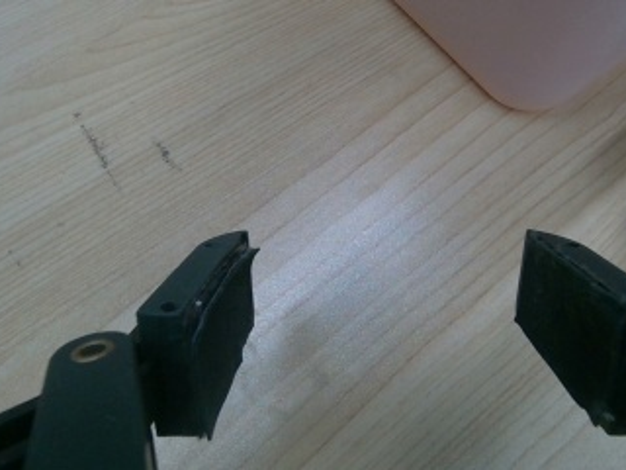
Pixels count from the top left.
Work out which of the surface at 288,106 and the surface at 274,404 is closer to the camera. Answer in a sentence.
Between the surface at 274,404 and the surface at 288,106, the nearer to the camera turns out to be the surface at 274,404.
How much distance separates the camera from the surface at 53,122? Round it. Answer in a sentence.
Looking through the camera, the surface at 53,122 is about 0.18 meters away.
Give the depth of the surface at 235,112 relative to the camera. Round it. Answer in a sentence.
The distance from the camera to the surface at 235,112 is 0.17 meters.
How far does the surface at 153,112 lie from the point of view of this shot? Round it. Answer in a sentence.
The camera sees the surface at 153,112 at a depth of 0.17 meters.
